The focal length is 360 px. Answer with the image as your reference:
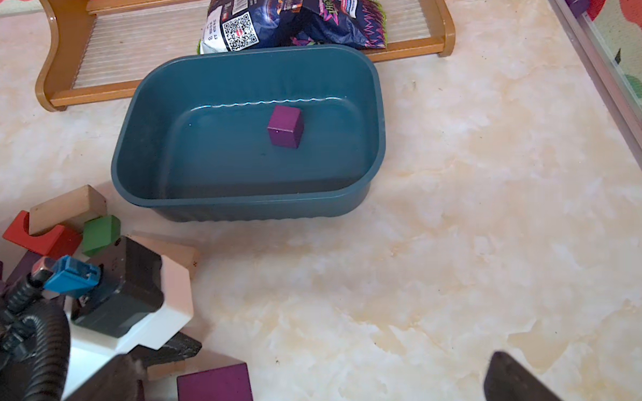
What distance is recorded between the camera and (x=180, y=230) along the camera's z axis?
14.04 inches

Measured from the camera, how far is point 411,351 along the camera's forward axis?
0.296 metres

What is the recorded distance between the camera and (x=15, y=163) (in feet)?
1.343

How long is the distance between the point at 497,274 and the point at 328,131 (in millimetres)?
203

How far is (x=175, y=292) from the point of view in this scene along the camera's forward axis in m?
0.211

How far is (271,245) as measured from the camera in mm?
343

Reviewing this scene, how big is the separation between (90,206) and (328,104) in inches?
10.41

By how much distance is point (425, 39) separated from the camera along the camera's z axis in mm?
406

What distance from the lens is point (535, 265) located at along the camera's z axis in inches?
12.50

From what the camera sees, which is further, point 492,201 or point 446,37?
point 446,37

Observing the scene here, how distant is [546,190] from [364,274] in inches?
7.28

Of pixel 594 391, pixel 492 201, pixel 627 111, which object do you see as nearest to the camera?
pixel 594 391

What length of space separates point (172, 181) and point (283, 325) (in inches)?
7.28

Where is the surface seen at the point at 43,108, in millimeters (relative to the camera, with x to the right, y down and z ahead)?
(-360, -112, 446)

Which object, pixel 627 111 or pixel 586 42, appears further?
pixel 586 42

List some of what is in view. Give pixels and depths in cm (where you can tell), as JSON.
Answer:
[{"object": "ribbed black hose", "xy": [44, 362]}, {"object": "storage bin", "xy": [245, 198]}, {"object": "blue plug", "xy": [71, 276], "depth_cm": 18.3}]

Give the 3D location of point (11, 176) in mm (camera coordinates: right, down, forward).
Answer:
(-359, -27, 402)

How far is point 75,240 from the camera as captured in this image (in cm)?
35.0
